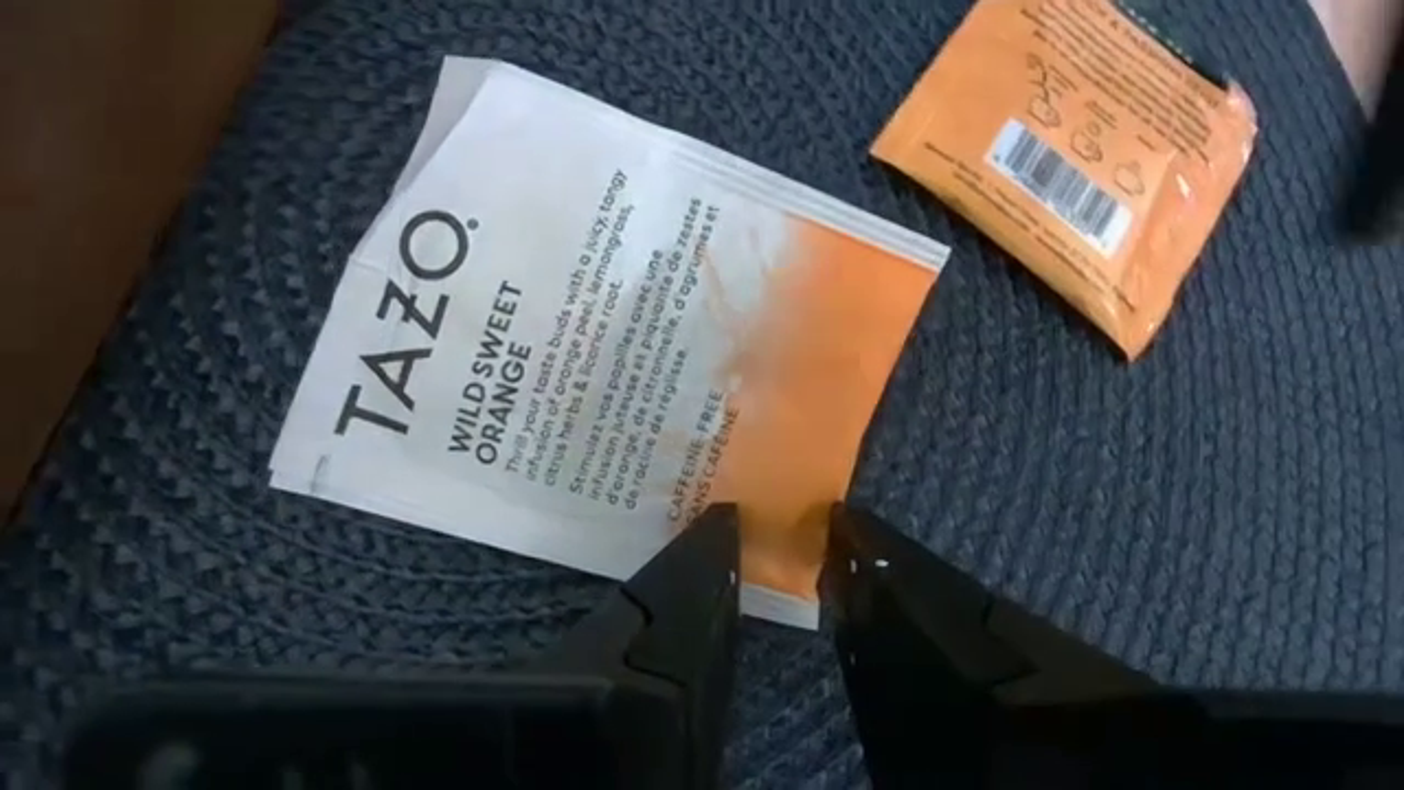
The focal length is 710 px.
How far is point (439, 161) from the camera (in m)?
0.12
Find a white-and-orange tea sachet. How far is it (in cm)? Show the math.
Pixel: (593, 354)
Endpoints: (349, 260), (861, 444)
Span in pixels = sqrt((861 - 349)**2 + (444 - 260)**2) = 544 px
Actual span ~ 8.9 cm
Depth = focal length * actual span / span in pixels = 710 * 8.9 / 544 = 11.6 cm
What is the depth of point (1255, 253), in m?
0.16
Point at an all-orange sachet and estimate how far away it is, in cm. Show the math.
Pixel: (1073, 154)
Endpoints: (943, 45), (1204, 237)
Span in pixels = sqrt((1204 - 943)**2 + (237 - 45)**2) = 324 px
Actual span ~ 7.0 cm
Depth = focal length * actual span / span in pixels = 710 * 7.0 / 324 = 15.3 cm
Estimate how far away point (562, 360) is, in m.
0.11
